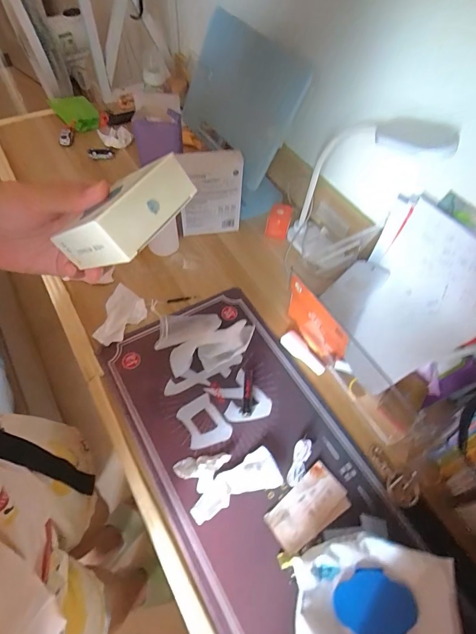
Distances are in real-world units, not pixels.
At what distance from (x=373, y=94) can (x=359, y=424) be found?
22.27 inches

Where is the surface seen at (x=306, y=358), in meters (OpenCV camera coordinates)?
(0.123, 0.074, 0.622)

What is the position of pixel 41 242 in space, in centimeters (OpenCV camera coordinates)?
(-14.5, -5.5, 25.7)

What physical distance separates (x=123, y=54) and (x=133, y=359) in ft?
3.364

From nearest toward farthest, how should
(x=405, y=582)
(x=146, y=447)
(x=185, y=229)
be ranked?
(x=405, y=582)
(x=146, y=447)
(x=185, y=229)

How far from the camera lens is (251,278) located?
0.716 meters

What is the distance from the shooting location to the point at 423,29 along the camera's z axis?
1.616ft

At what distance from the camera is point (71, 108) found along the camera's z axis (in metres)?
0.966

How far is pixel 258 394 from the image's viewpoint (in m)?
0.582

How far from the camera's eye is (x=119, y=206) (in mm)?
183

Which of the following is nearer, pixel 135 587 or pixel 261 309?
pixel 261 309

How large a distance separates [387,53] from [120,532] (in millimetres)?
1244

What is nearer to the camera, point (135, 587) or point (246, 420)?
point (246, 420)

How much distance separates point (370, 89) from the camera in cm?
59.5

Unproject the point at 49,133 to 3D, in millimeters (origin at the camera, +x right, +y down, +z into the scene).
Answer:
(-523, -511, 967)

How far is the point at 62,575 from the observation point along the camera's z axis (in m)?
0.399

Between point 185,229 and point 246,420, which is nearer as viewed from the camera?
point 246,420

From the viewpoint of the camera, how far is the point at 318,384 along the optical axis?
1.993ft

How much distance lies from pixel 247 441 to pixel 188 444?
0.091 metres

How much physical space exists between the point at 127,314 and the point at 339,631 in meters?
0.539

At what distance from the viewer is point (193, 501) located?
1.610 feet

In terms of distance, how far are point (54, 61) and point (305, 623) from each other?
5.348ft

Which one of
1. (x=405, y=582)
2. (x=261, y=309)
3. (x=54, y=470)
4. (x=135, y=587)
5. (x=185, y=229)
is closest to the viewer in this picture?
(x=405, y=582)
